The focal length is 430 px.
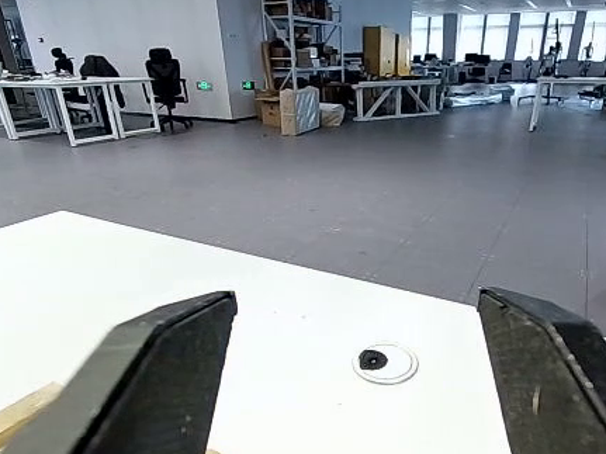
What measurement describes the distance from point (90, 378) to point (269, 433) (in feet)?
0.893

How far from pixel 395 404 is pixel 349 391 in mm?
40

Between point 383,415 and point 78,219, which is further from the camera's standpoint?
point 78,219

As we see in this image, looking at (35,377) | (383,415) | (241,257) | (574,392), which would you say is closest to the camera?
(574,392)

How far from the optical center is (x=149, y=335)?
2.79 inches

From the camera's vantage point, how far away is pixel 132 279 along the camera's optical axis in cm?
56.3

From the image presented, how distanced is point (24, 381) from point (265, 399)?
0.215 m

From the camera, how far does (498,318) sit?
3.31 inches

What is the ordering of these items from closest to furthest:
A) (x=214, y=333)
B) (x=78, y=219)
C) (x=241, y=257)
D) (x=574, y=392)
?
(x=574, y=392) → (x=214, y=333) → (x=241, y=257) → (x=78, y=219)

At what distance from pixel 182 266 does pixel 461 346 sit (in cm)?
37.9

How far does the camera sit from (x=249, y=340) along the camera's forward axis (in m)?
0.416

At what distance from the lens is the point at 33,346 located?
438mm

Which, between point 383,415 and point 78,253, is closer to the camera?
point 383,415

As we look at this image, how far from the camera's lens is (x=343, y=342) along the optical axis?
40.0 cm

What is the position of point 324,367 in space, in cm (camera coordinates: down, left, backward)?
(12.5, -1.9, -36.7)

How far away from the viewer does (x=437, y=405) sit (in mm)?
312

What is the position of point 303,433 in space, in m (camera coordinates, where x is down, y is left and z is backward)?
(0.151, 0.000, -0.299)

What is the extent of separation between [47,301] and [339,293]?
338 millimetres

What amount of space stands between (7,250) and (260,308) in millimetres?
439

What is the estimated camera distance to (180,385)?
7.5 centimetres

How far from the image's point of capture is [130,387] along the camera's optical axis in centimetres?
6.2

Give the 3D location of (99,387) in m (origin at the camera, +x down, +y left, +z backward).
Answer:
(0.023, 0.029, -0.062)

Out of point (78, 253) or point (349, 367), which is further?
point (78, 253)
